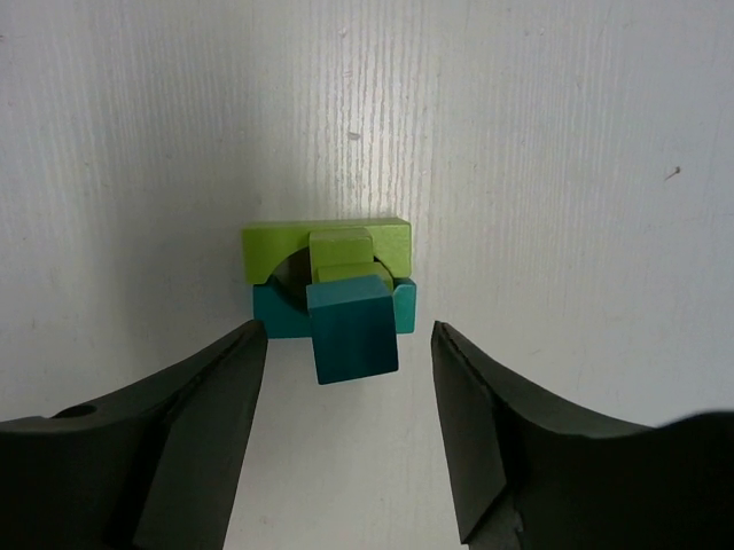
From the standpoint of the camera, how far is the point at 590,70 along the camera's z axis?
8.78 inches

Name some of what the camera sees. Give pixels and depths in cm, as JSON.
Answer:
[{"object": "centred teal top cube", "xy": [353, 327], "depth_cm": 13.6}, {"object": "wood block tower", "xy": [333, 300], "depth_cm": 13.6}]

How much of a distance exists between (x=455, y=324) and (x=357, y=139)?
11.0 cm

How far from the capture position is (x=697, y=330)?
0.27 metres

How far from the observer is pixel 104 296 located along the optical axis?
21.3cm

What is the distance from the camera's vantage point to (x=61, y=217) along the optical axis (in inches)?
7.96

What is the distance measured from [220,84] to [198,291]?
0.10m

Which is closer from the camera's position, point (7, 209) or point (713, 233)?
point (7, 209)

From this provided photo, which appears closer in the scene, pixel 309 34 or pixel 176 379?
pixel 176 379

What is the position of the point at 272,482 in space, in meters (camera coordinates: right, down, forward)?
(-0.054, 0.114, 0.252)

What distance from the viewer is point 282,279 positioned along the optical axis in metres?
0.20

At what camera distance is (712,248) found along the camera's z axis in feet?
0.85

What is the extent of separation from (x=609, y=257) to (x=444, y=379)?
17.0 centimetres

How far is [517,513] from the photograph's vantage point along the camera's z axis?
0.07 m

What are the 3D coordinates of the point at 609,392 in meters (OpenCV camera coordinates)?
(0.148, 0.068, 0.272)

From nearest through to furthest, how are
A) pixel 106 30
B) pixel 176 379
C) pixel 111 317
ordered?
pixel 176 379 < pixel 106 30 < pixel 111 317

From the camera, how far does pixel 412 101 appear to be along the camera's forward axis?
0.701 ft

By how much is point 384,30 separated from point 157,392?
0.615ft
